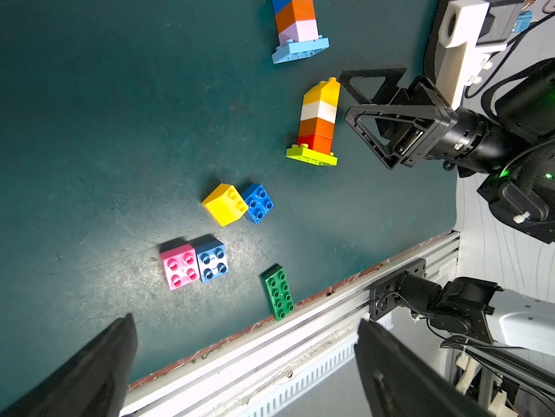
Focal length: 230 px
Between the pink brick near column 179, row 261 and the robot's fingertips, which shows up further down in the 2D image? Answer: The robot's fingertips
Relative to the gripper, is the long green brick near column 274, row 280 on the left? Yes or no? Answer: No
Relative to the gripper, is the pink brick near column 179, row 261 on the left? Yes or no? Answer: Yes
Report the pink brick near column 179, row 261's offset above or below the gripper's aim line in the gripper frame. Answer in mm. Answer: Down 63 millimeters
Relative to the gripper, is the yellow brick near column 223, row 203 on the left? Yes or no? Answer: Yes
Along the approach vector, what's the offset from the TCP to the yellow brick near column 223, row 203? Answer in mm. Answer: ~149 millimeters
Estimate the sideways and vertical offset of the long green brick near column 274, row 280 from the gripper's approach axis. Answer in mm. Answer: Right 37 millimeters; down 133 millimeters
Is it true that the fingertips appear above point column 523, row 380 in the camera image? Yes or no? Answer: Yes
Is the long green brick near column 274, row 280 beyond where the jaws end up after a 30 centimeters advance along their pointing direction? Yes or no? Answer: No
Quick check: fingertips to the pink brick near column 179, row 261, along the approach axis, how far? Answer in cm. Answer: ~11.8 centimeters
